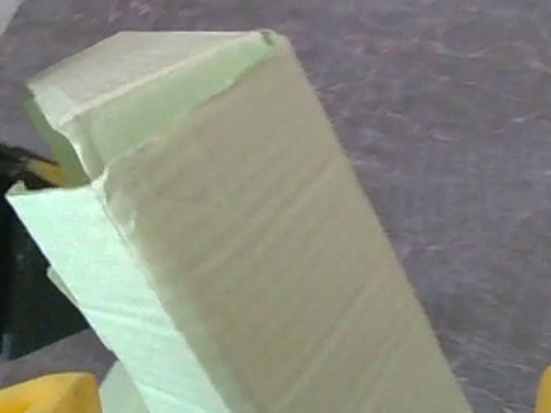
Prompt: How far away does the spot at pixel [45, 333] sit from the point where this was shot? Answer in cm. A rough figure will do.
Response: around 24 centimeters

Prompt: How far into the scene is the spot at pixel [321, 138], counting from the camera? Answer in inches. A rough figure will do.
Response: around 5 inches

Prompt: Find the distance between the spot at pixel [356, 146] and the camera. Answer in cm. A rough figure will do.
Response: around 41 centimeters

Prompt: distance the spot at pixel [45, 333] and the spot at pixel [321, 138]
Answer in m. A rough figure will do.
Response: around 0.15 meters

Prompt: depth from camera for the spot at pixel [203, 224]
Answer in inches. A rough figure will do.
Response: around 4 inches

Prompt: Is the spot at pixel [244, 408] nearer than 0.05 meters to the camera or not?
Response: nope

